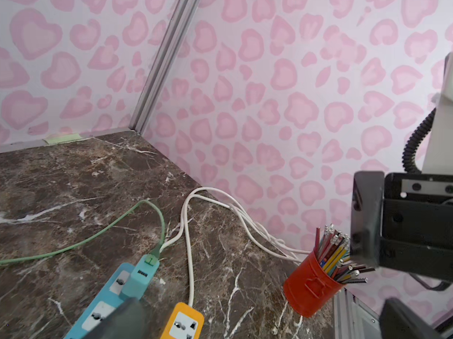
How far is it, along the gripper's heading, from the fingertips to the blue power strip?

about 15.2 cm

Estimate the left/right move needed to align the gripper with the blue power strip.

16.9 cm to the left

